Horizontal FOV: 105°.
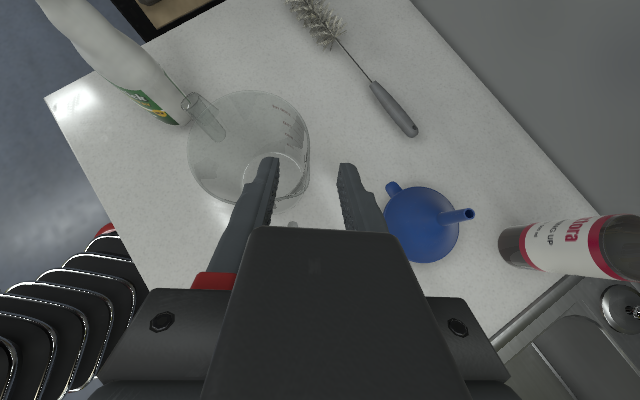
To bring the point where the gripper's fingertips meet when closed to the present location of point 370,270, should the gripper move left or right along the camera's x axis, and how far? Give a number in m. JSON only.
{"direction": "right", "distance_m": 0.016}

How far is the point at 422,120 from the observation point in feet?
1.341

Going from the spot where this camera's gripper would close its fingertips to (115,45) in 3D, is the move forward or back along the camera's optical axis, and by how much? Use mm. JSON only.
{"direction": "forward", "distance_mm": 97}

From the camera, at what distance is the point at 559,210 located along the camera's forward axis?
0.385 meters

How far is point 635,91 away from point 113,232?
1.420m

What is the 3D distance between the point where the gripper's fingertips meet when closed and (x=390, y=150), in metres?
0.267

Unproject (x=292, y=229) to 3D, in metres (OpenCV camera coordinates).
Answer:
(-0.006, 0.006, 0.050)

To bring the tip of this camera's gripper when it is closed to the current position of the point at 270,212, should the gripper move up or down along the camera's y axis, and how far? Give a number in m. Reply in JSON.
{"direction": "down", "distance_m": 0.025}

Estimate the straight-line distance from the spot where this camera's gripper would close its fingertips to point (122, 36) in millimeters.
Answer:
284

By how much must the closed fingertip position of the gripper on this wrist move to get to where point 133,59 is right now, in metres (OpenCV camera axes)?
(-0.203, -0.139, 0.112)

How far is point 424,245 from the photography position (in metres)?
0.334

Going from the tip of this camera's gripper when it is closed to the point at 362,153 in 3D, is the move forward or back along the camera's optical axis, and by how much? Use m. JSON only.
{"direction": "forward", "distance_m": 0.229}

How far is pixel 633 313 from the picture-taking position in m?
0.337

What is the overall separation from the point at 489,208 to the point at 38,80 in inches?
87.53

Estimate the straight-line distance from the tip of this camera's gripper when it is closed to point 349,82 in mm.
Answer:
314

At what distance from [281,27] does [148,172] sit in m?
0.331

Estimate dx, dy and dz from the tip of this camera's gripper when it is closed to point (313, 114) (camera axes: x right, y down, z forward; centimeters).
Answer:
(-0.3, -12.1, 24.0)

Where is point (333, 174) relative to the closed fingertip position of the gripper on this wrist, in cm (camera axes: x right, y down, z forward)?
(2.9, -2.1, 22.2)

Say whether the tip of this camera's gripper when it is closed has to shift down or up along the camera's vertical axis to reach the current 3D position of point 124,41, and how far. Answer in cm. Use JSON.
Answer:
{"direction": "up", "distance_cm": 15.4}

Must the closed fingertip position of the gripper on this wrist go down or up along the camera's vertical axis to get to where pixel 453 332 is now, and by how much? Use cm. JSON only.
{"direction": "down", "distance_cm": 5.0}
